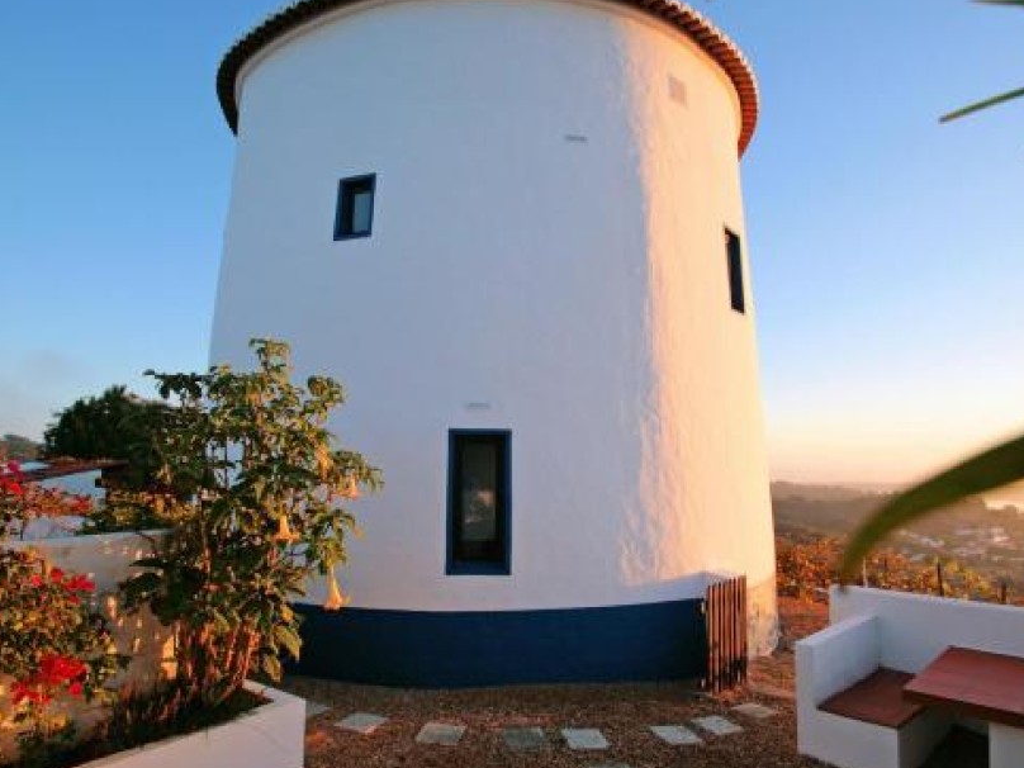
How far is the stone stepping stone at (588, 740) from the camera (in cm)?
579.3
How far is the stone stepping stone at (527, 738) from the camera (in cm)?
579.7
